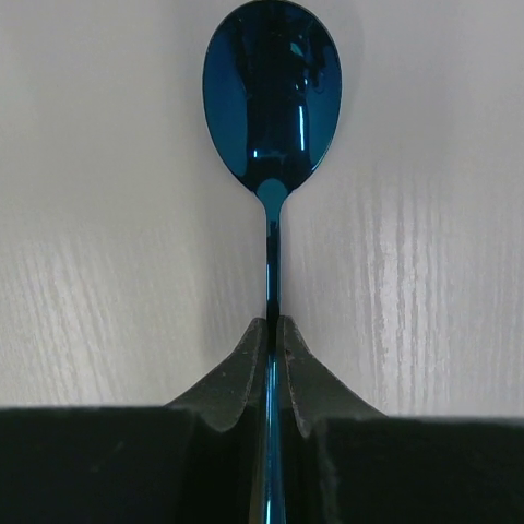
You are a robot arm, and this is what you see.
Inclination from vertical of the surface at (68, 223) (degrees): 90
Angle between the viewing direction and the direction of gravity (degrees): 15
